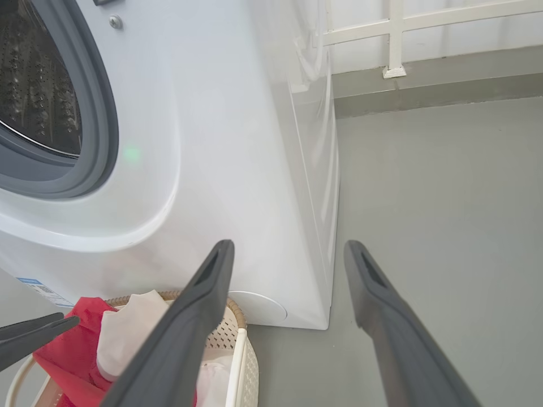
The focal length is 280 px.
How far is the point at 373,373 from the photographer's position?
359 mm

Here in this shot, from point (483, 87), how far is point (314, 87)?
2.388ft

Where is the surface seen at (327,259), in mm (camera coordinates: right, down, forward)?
(76, 76, 378)

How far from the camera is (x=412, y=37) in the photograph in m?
0.88

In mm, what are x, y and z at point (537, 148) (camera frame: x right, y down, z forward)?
(594, -123, 589)

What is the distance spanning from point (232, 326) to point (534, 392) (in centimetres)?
36.2

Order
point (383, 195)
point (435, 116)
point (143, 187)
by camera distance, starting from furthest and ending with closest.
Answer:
point (435, 116) → point (383, 195) → point (143, 187)

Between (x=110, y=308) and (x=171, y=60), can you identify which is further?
(x=110, y=308)

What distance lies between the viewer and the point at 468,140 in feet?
2.19

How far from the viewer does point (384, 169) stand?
663mm

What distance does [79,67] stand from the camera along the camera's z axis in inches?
8.00

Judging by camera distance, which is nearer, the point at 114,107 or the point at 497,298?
the point at 114,107

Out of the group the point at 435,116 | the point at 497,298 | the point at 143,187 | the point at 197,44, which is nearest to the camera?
the point at 197,44

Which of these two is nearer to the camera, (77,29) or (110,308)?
(77,29)

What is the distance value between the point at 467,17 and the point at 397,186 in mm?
562

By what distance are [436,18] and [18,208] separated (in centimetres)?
103.3

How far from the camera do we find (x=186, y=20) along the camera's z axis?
0.15m

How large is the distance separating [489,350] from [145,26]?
0.50 metres

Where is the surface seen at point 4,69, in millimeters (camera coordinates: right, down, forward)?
(-454, -228, 463)

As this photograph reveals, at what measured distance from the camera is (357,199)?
0.61 meters

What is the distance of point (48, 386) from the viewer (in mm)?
342

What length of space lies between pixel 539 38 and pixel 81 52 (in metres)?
1.22

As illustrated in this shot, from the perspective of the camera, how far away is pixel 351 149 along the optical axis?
0.76 metres
